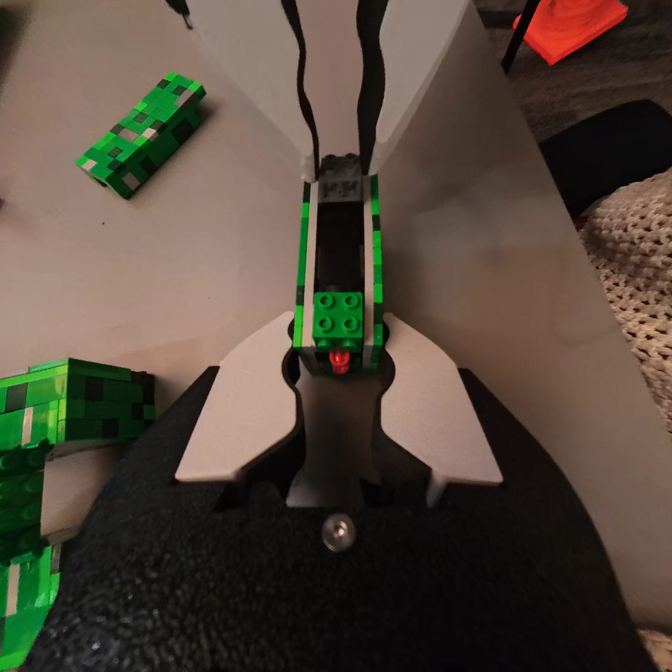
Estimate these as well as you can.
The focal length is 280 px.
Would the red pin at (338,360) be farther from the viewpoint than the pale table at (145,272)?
No.
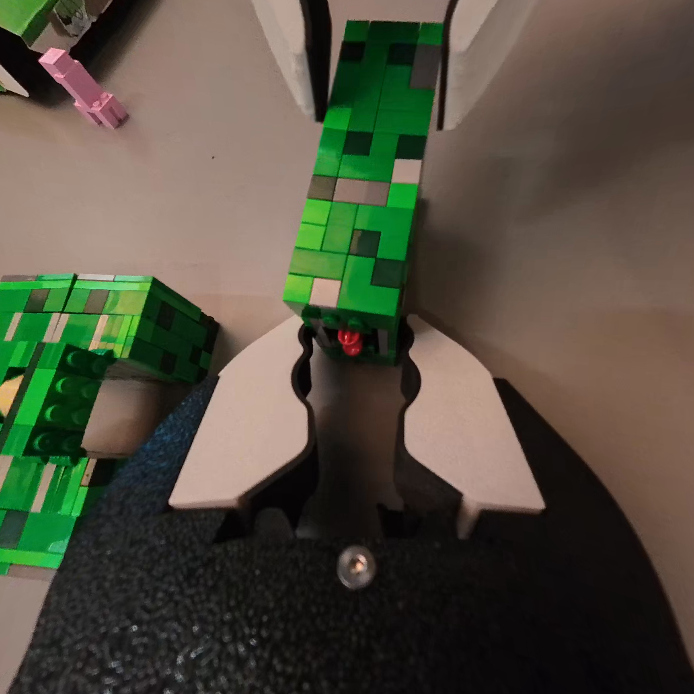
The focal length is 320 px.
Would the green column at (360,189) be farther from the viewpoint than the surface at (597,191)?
No.
